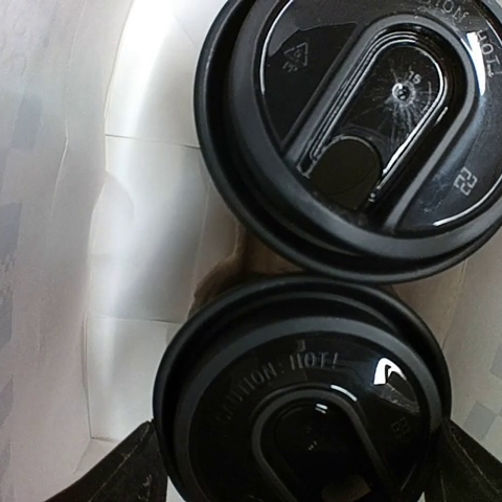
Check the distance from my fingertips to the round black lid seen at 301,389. 3 centimeters
